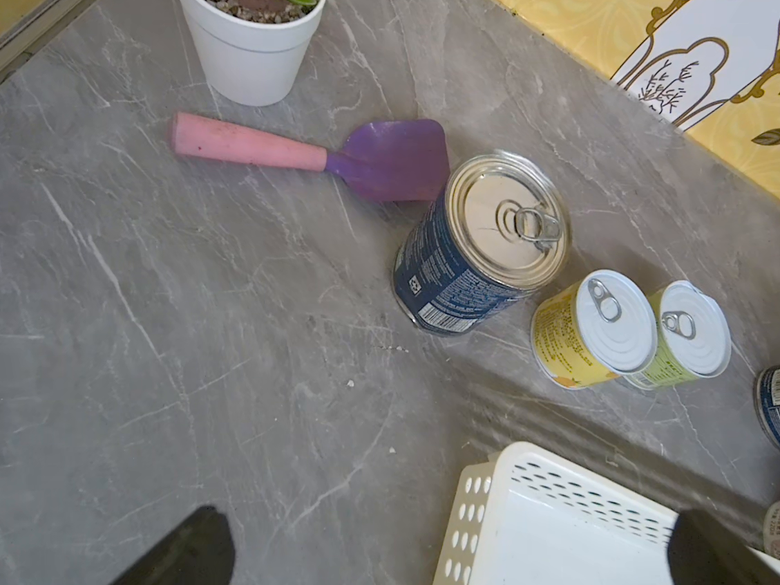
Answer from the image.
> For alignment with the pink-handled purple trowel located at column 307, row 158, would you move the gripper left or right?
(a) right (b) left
b
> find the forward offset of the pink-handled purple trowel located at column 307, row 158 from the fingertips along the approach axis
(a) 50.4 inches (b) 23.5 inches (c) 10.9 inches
c
